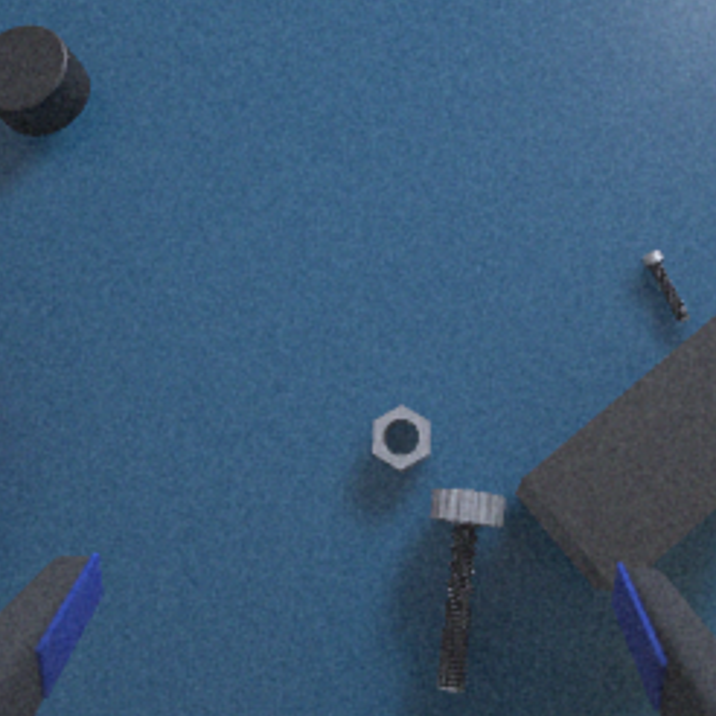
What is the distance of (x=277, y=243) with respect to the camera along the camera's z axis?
0.31 m

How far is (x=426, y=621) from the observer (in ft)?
0.88

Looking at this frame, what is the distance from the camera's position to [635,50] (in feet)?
1.01

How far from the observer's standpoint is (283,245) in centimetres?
31.1

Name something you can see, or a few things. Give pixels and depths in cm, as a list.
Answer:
- bolt [464,522]: 25.9 cm
- nut [394,420]: 27.8 cm
- block [667,452]: 22.3 cm
- cylinder [30,80]: 32.1 cm
